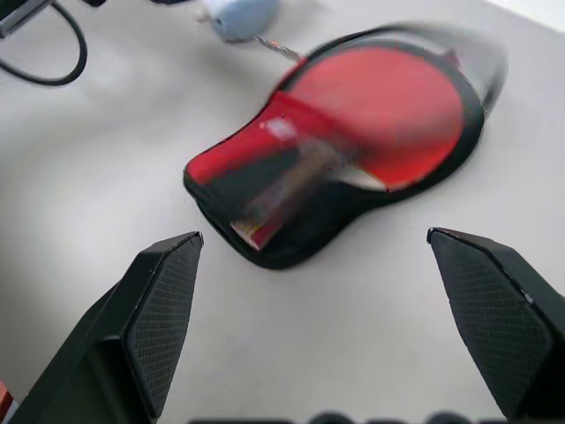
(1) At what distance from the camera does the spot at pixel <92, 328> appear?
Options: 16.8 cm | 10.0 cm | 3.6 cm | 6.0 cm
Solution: 6.0 cm
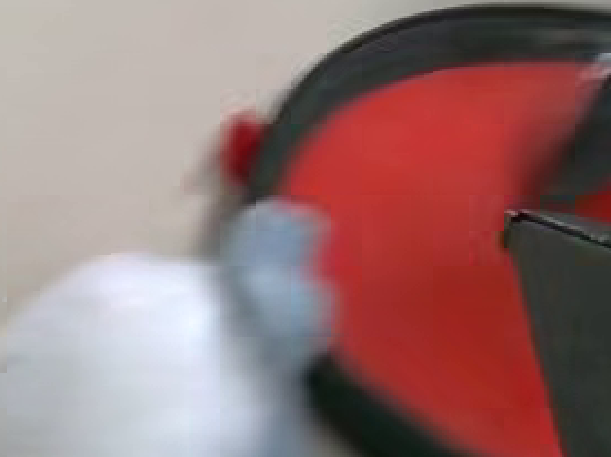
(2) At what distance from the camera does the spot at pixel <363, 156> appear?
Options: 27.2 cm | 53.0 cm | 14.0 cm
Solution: 27.2 cm
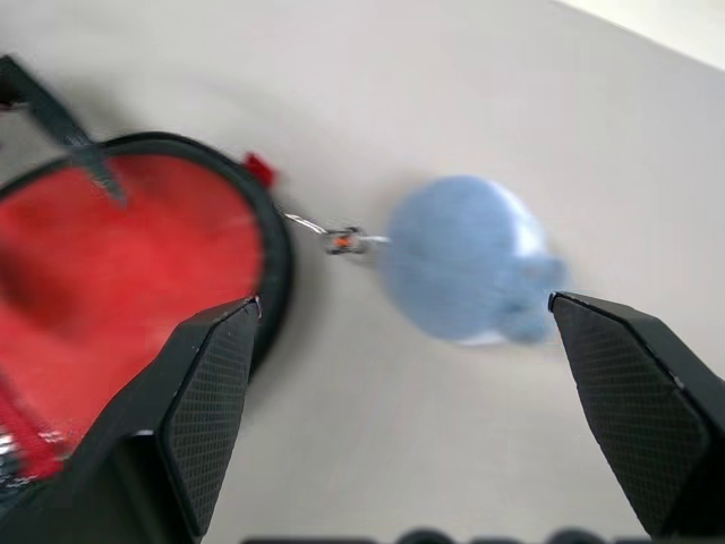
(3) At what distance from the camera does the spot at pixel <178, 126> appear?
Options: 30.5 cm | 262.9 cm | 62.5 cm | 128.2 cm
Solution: 30.5 cm
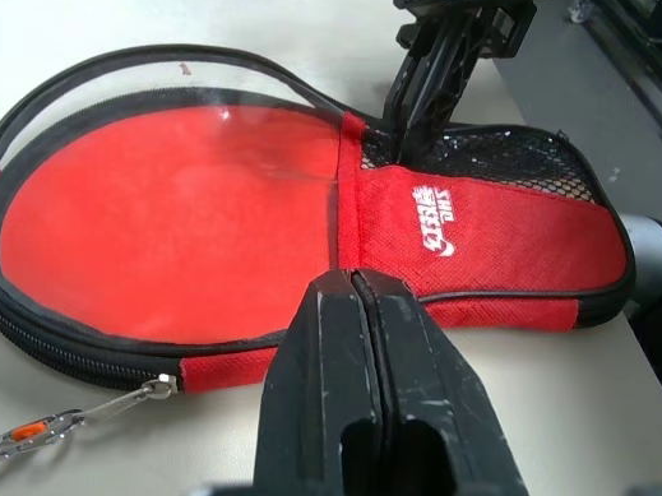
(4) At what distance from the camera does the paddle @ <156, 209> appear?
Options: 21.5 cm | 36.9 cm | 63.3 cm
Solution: 21.5 cm
